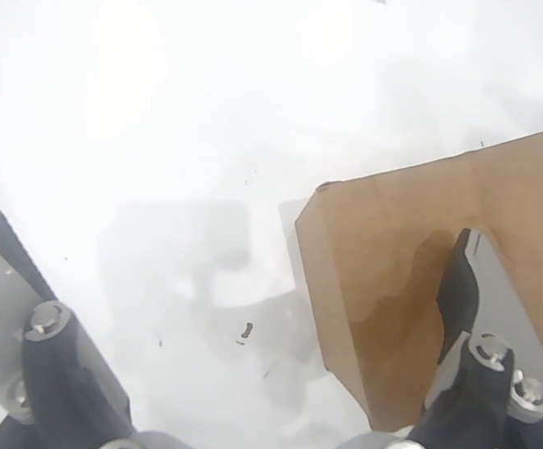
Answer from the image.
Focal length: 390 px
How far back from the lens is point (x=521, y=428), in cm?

7.4 cm

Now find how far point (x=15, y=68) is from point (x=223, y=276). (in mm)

164 mm

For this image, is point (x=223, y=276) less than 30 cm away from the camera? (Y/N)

Y

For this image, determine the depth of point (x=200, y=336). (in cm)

19.8 cm

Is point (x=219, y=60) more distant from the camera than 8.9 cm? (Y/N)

Y

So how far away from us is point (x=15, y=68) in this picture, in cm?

20.9 cm

